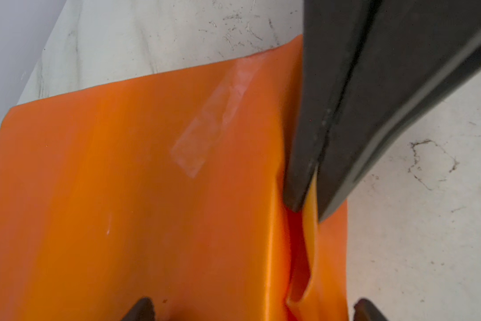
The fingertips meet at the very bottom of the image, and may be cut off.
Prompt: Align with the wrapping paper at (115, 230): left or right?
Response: left

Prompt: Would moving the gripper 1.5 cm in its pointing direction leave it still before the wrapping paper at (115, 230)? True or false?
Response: true

